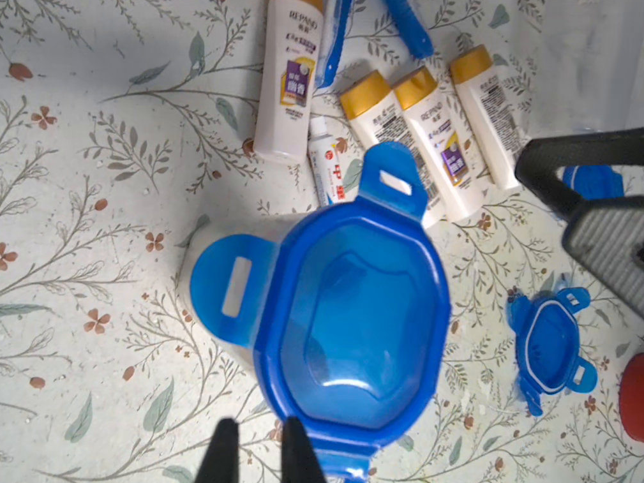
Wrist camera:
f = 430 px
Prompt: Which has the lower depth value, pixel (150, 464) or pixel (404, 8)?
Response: Pixel (150, 464).

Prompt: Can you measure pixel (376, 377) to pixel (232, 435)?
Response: About 8.2 centimeters.

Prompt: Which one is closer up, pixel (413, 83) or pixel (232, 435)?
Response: Pixel (232, 435).

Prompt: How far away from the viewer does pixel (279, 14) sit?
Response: About 27.0 centimeters.

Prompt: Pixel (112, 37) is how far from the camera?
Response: About 23.2 centimeters.

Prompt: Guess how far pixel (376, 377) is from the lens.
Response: About 16.2 centimeters.

